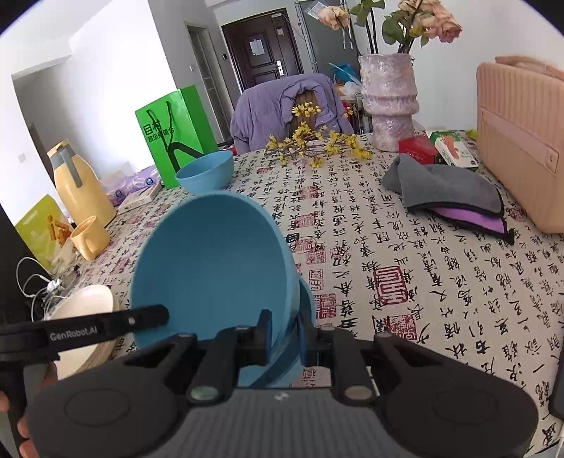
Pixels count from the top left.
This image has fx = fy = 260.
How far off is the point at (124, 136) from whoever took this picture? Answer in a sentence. The range from the camera to the point at (124, 136) is 267.8cm.
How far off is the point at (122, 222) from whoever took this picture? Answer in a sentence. The range from the camera to the point at (122, 222) is 65.5cm.
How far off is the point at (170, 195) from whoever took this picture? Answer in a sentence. The range from the camera to the point at (170, 195) is 68.6cm.
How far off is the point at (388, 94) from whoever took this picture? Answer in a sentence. The range from the camera to the point at (388, 94) is 45.5cm.
